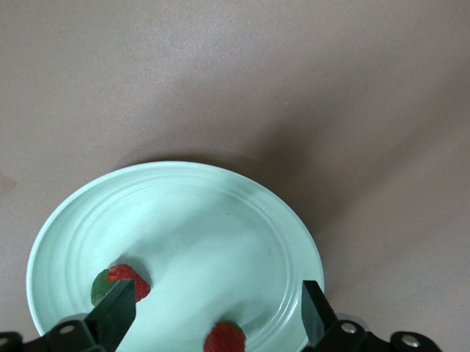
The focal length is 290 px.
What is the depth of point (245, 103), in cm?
18.4
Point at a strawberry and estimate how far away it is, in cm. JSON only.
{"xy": [225, 337], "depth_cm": 21.3}
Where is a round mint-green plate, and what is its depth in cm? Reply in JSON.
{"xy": [224, 251], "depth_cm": 20.6}
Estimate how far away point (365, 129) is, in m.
0.194
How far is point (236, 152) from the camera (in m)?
0.193
